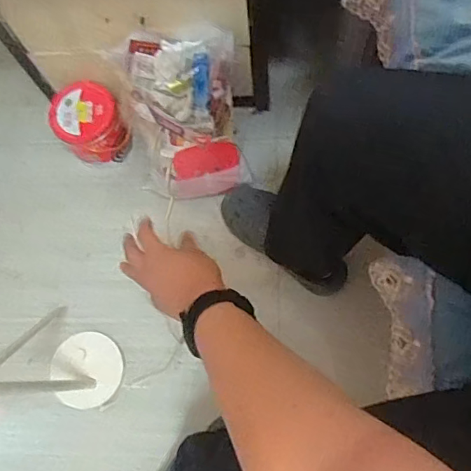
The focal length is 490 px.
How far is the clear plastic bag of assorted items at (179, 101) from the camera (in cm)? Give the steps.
Edge pixels: (156, 33), (178, 199)
True size: about 31.6 cm
Size in the image = sqrt((178 - 156)^2 + (199 - 33)^2) = 167 px
Depth = focal length * true size / size in the image = 490 * 31.6 / 167 = 92.7 cm
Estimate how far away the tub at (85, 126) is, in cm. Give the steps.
Edge pixels: (48, 123), (127, 124)
True size: about 16.1 cm
Size in the image = sqrt((127 - 48)^2 + (124 - 123)^2) = 79 px
Depth = focal length * true size / size in the image = 490 * 16.1 / 79 = 99.9 cm
